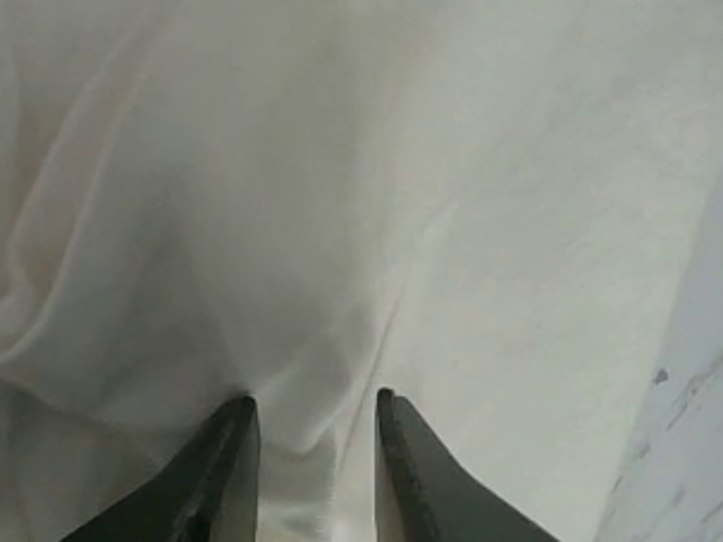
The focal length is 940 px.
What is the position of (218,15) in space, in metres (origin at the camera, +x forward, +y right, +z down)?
(0.120, -0.018, -0.032)

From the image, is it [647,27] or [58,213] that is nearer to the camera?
[58,213]

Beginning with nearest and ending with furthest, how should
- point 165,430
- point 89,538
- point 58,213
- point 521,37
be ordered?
point 89,538 → point 58,213 → point 165,430 → point 521,37

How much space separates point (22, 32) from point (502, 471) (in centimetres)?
15.7

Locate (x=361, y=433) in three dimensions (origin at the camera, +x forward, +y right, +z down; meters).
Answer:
(0.169, 0.000, 0.030)

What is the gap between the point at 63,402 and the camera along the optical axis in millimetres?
125

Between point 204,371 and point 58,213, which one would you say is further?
point 204,371

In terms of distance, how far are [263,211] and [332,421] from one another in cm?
4.1

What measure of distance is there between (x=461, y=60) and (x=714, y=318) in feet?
0.51

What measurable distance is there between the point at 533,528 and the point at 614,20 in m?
0.12

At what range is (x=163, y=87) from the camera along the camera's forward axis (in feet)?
0.38

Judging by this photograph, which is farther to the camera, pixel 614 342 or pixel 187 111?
pixel 614 342

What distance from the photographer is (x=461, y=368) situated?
0.19 meters

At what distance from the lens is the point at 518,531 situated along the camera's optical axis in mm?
91

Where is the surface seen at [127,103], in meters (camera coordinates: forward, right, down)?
(0.115, -0.029, -0.021)

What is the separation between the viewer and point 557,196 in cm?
19.3

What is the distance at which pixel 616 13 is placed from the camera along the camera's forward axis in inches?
7.23

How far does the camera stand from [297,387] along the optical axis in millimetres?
150

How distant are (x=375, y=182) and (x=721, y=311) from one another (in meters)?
0.17

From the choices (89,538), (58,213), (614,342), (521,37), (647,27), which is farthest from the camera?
(614,342)

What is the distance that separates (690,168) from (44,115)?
0.533 feet

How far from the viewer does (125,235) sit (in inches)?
4.73

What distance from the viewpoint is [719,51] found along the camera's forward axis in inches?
8.35
